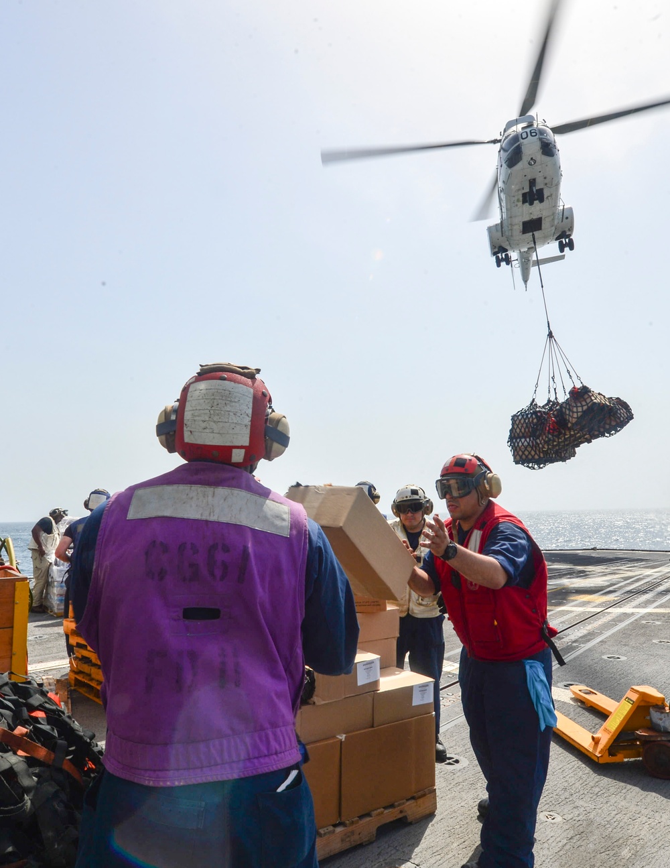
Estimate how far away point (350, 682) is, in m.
3.332
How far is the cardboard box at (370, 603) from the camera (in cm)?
383.2
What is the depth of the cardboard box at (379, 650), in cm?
392.0
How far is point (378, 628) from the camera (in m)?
3.865
